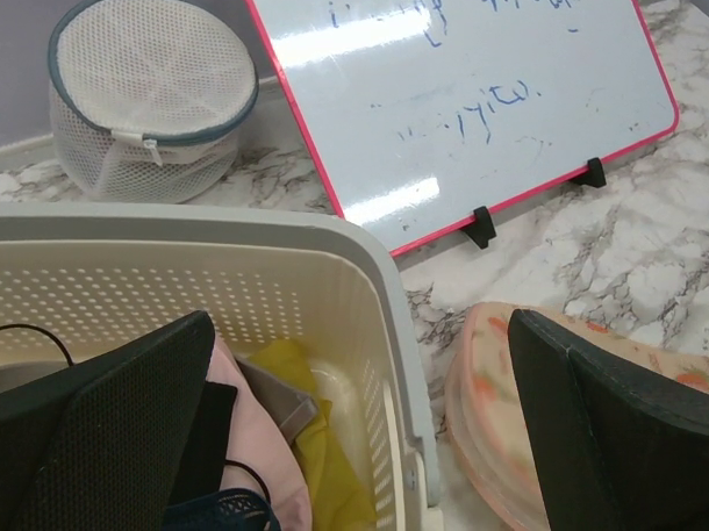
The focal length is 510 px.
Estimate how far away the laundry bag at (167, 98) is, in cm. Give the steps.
Real size: about 15.7 cm
Edge pixels: (50, 98), (255, 98)
Size in the image = 255 - 50 = 205 px
Distance = focal length * real size / size in the image = 510 * 15.7 / 205 = 39.1 cm
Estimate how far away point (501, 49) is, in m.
0.49
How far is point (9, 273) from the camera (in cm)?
28.9
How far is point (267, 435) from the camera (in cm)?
31.7
